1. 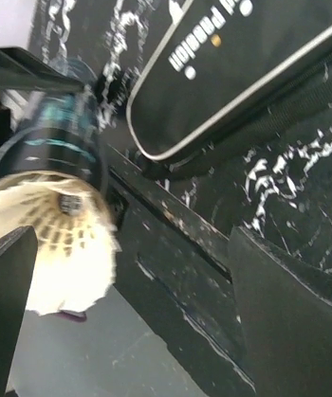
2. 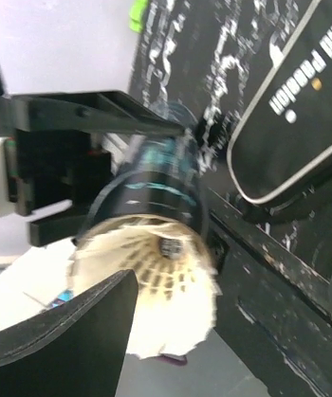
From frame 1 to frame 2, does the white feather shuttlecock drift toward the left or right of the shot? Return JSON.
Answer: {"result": "right"}
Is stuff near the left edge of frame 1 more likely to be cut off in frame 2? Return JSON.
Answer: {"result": "no"}
